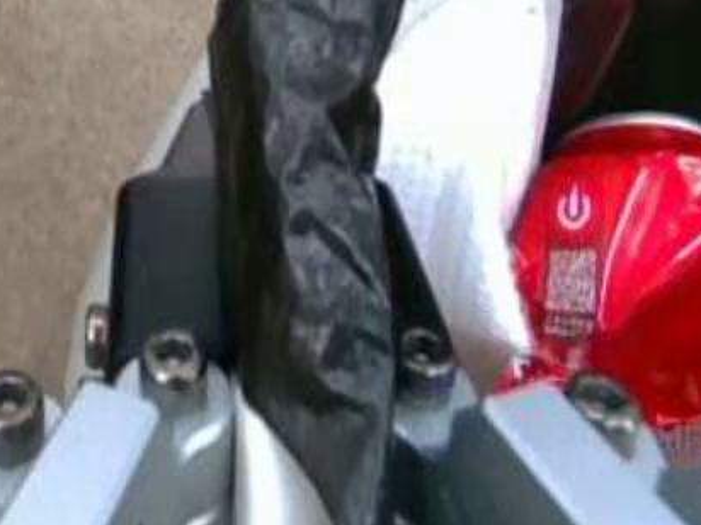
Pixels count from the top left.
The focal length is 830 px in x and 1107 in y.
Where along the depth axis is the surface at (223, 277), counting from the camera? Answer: Approx. 10.4cm.
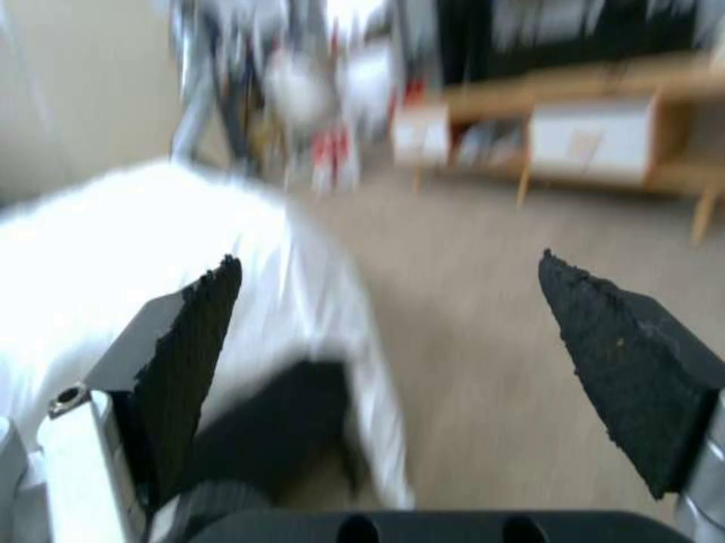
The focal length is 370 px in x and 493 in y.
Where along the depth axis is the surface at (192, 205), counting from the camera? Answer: Approx. 71.8cm.
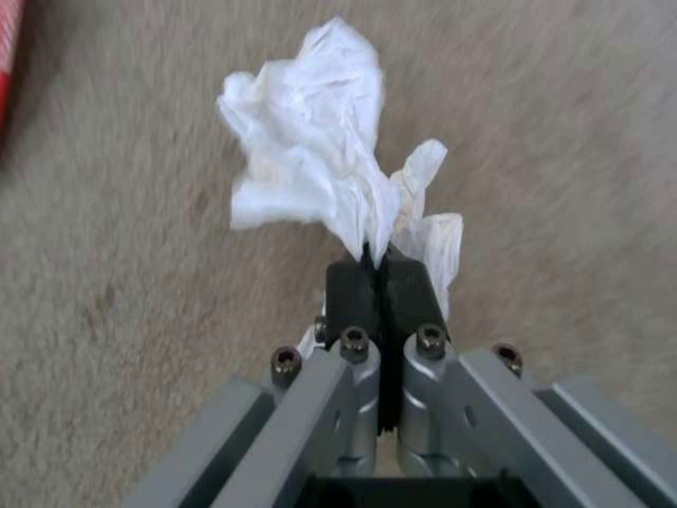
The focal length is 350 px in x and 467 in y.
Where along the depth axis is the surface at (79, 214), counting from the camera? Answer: Approx. 13.1cm.
